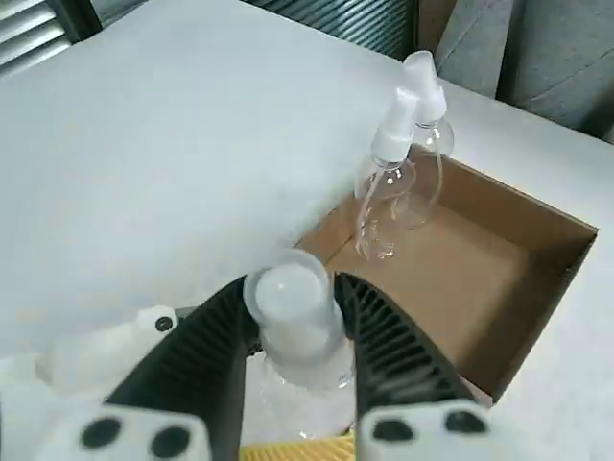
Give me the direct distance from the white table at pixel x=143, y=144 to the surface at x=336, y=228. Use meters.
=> 0.236m
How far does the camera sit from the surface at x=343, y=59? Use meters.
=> 0.512m
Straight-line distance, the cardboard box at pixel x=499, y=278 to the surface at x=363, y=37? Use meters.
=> 0.816m
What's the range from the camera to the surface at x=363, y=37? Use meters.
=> 0.987m
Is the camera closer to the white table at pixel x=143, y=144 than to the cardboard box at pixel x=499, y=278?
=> No
